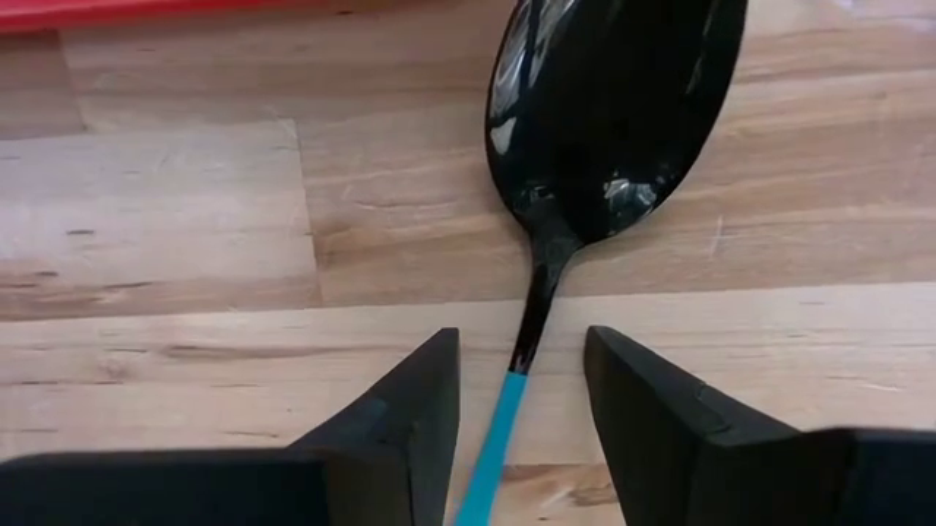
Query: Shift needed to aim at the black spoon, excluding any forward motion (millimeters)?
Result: 12 right, 61 up
